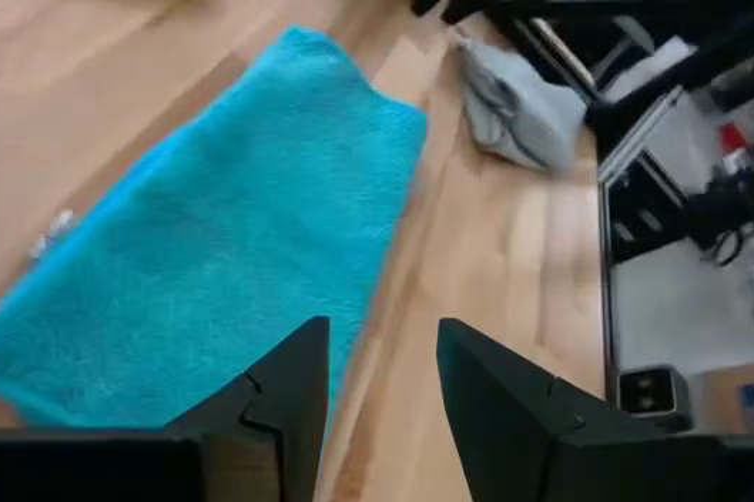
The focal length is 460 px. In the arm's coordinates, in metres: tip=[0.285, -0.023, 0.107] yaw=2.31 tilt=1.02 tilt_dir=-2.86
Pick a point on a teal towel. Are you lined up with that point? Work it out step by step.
Teal towel: at (227, 247)
Where the gripper would land if it went straight down: (204, 425)
Offset right in the image ≈ -0.003 m
Offset up in the image ≈ 0.088 m
Image right, in the arm's axes = (cos(yaw), sin(yaw)) = (cos(2.31), sin(2.31)) = (-0.674, 0.739)
Image up, in the arm's axes = (-sin(yaw), cos(yaw)) = (-0.739, -0.674)
Move = offset right × image right + offset up × image up = -0.003 × (-0.674, 0.739) + 0.088 × (-0.739, -0.674) = (-0.063, -0.062) m
Goal = tip + move = (0.285, -0.023) + (-0.063, -0.062) = (0.222, -0.085) m
Distance to move = √((-0.063)² + (-0.062)²) = 0.088 m
Lined up (within 0.02 m)? 0.088 ≥ 0.02, so no
